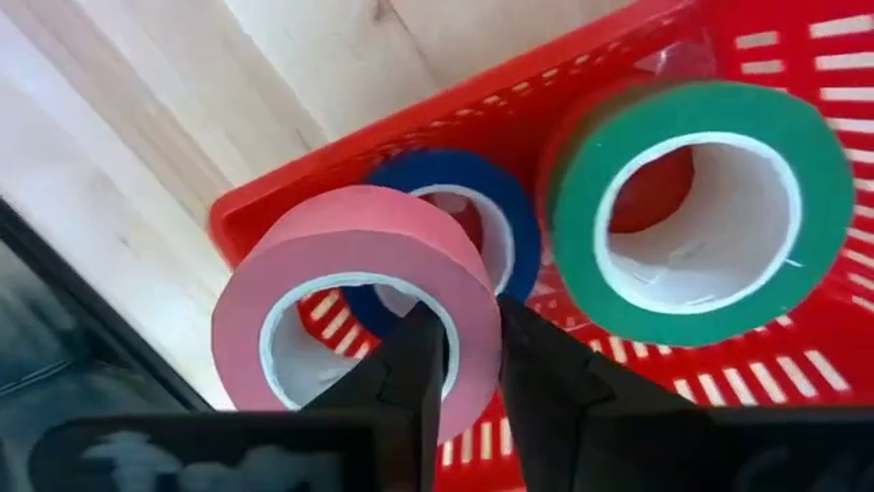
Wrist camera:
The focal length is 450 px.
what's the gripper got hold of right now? it's gripping a pink roll of tape by its ring.
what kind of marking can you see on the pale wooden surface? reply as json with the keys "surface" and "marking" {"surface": "pale wood", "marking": "wood grain"}
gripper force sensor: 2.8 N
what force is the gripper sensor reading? the gripper force sensor reads 2.8 N.
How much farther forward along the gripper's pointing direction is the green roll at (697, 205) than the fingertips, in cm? 4.0cm along the approach axis.
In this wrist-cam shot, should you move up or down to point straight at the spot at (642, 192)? The answer is up.
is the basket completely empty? no, there are rolls in it
